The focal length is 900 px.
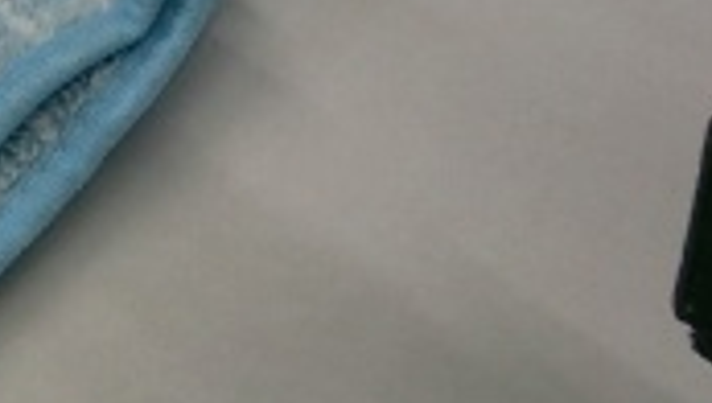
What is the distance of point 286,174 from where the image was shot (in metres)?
0.150

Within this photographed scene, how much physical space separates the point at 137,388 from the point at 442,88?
0.232ft

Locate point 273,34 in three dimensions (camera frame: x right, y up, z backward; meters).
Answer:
(-0.015, 0.031, -0.164)

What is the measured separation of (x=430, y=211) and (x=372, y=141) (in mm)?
16

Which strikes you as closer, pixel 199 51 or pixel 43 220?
pixel 43 220

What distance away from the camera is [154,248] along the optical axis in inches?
5.68

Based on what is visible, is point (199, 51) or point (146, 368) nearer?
point (146, 368)

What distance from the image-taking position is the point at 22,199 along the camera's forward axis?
13.6 cm

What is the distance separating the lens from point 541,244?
0.472 feet

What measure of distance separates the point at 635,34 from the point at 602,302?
49 mm

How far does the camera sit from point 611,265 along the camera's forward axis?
0.467ft

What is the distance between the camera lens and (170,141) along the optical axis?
0.153m

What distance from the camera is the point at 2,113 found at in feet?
0.447

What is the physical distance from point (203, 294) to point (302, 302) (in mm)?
15

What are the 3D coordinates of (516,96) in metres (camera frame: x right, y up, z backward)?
(0.026, 0.018, -0.156)

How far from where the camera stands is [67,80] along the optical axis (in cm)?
14.2

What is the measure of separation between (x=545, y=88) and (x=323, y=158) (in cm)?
3.9

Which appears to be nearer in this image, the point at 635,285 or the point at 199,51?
the point at 635,285

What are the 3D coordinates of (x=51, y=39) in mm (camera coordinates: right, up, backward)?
(-51, 27, -142)

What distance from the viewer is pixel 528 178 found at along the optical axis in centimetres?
14.9
